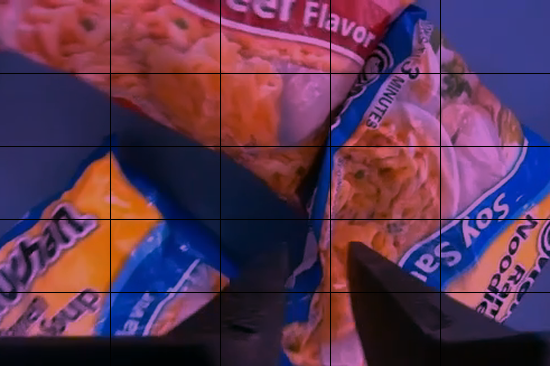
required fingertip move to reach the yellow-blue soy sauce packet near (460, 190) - right by 43 mm, then up by 18 mm, then forward by 12 mm
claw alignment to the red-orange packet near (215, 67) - left by 29 mm, then up by 54 mm
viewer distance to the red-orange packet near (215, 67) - 93 mm
